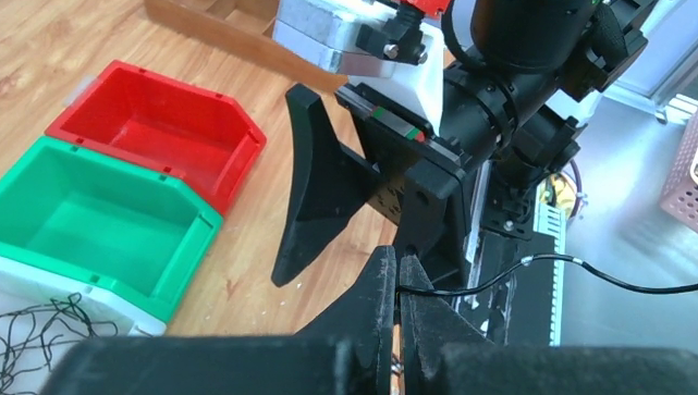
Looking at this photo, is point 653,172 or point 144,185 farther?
point 653,172

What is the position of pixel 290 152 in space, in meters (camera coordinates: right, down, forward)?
(-0.074, -0.057, 0.614)

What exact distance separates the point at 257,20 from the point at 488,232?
1.537 ft

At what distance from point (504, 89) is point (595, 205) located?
1.588 ft

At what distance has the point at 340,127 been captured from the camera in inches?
25.58

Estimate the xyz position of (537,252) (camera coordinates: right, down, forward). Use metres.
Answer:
(0.242, 0.071, 0.583)

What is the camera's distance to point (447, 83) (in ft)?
0.83

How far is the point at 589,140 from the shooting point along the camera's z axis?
28.09 inches

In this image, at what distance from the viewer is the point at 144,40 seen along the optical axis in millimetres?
680

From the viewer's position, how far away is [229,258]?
1.726 ft

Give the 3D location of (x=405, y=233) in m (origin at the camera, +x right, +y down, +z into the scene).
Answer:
(0.027, 0.017, 0.222)

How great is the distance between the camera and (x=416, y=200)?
0.669ft

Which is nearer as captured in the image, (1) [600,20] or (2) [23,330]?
(1) [600,20]

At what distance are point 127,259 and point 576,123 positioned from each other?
1.640 feet

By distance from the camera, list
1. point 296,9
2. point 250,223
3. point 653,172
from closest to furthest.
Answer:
point 296,9
point 250,223
point 653,172

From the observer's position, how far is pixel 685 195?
1.993ft

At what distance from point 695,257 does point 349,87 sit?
63.6cm

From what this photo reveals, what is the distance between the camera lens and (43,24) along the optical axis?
667mm

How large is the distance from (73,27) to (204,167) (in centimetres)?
29.0

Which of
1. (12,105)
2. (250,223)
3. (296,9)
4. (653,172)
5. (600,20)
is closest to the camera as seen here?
(296,9)

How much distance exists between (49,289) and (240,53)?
0.40 meters

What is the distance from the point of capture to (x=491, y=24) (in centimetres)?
22.0

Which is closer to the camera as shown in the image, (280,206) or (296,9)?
(296,9)
